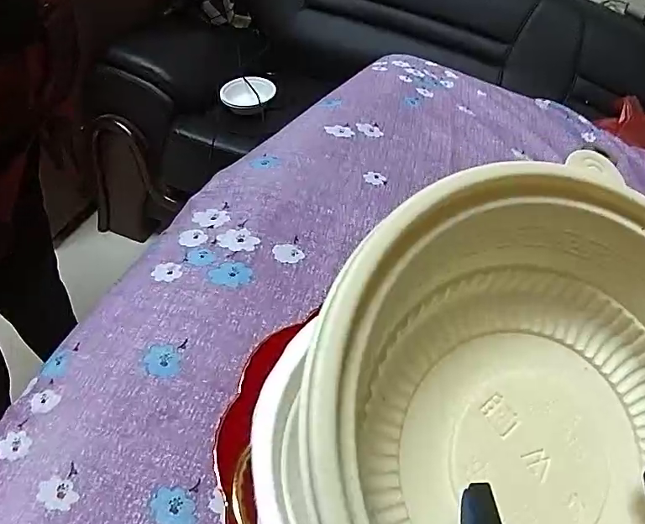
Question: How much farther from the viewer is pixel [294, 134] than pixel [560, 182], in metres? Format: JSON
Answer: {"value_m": 0.343}

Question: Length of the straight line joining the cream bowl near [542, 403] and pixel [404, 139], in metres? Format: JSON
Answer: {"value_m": 0.402}

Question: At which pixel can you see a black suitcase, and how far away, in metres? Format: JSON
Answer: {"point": null, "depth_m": null}

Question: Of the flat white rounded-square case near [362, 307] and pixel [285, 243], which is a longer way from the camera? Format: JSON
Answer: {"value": null}

